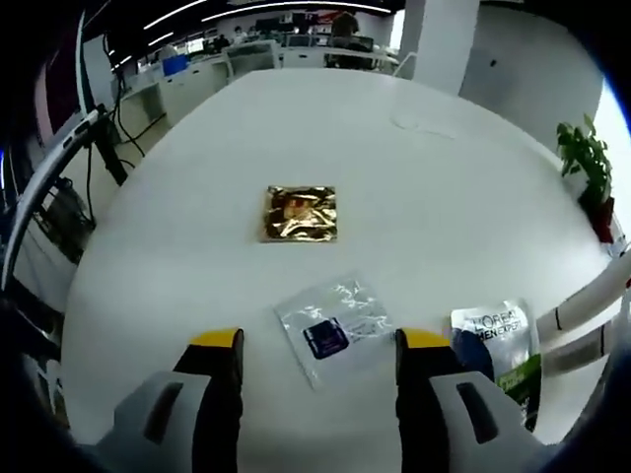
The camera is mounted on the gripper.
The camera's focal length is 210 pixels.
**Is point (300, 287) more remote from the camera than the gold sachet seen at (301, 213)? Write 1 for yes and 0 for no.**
0

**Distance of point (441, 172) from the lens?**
22.8 cm.

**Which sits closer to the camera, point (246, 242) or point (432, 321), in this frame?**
Point (432, 321).

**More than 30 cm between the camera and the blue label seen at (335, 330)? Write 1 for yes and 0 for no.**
0

